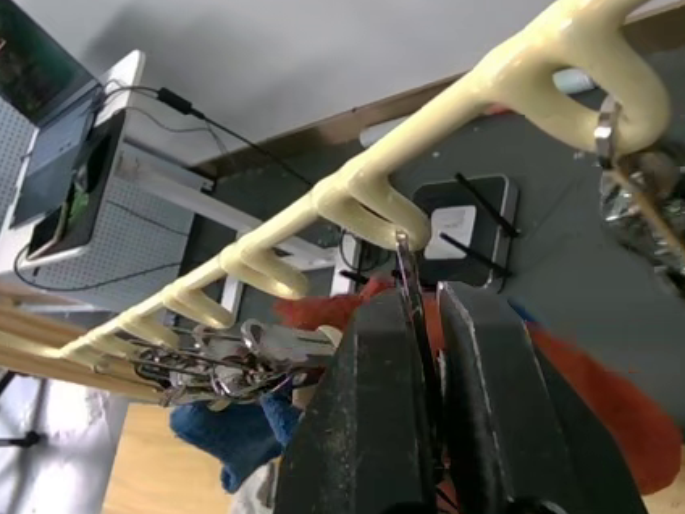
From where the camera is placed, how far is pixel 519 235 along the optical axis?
1102 mm

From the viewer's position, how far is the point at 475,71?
0.271ft

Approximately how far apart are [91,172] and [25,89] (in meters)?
0.417

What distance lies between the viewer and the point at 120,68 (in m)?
1.149

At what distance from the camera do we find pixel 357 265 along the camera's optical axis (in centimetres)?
130.0

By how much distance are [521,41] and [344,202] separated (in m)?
0.041

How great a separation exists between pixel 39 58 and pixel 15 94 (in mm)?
176

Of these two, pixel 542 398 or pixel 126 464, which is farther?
pixel 126 464

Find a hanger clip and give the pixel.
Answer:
[411,301]

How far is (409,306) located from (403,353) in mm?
12

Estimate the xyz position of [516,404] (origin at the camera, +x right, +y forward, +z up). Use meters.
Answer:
(0.019, 0.068, -0.016)

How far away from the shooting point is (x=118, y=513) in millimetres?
635

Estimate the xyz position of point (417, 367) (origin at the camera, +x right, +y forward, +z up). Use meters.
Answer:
(0.009, 0.073, -0.013)

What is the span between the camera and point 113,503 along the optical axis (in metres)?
0.648

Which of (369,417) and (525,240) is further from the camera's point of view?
(525,240)

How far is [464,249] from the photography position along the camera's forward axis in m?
1.099

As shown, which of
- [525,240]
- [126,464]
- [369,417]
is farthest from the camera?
[525,240]

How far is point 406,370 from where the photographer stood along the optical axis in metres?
0.072
